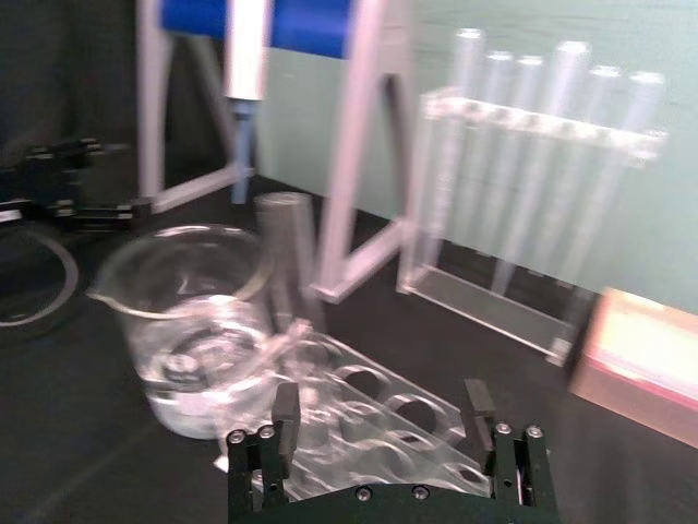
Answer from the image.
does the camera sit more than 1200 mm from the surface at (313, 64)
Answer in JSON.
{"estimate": false}
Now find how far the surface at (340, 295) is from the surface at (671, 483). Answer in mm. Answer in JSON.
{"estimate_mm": 280}
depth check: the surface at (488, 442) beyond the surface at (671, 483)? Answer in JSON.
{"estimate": false}
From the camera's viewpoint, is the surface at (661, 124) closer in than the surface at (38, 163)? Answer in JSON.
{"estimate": false}
